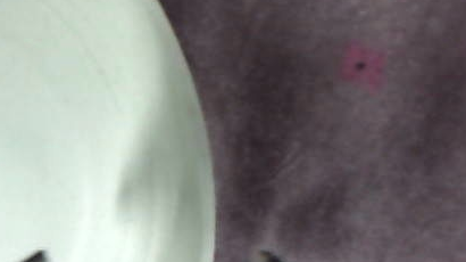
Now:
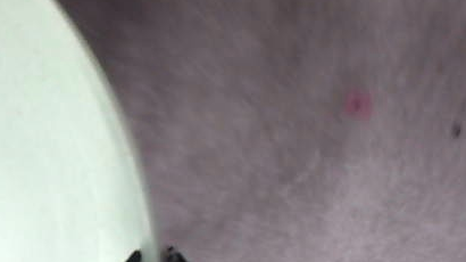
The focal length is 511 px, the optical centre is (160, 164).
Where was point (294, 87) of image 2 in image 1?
[257, 41]
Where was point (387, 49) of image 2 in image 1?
out of view
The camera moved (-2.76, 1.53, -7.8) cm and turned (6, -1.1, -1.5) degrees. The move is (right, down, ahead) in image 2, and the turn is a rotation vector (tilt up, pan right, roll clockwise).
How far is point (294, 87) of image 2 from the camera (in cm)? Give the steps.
Same point in image 1: (257, 41)
Lens distortion: small
Without the rotation = (257, 41) rotated by (-6, 1.1, 1.5) degrees = (268, 99)
Parallax in x = 268 − 294 = -26 px
Pixels from centre = 268 − 160 = 108 px
Depth = (focal length × move right − pixels from centre × move ahead) ÷ parallax = (511 × (-2.76) − 108 × (-7.8)) ÷ (-26) = (-1410.36 − (-842.4)) ÷ (-26) = -567.96 ÷ (-26) = 21.8 cm
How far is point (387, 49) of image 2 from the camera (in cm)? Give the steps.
Same point in image 1: out of view, so can't triangulate
Estimated depth ≈ 20.4 cm
